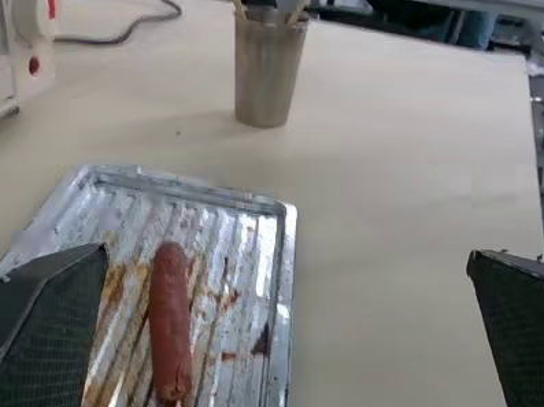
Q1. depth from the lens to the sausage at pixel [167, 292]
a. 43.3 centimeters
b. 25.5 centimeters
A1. b

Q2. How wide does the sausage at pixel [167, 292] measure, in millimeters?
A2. 17 millimeters.

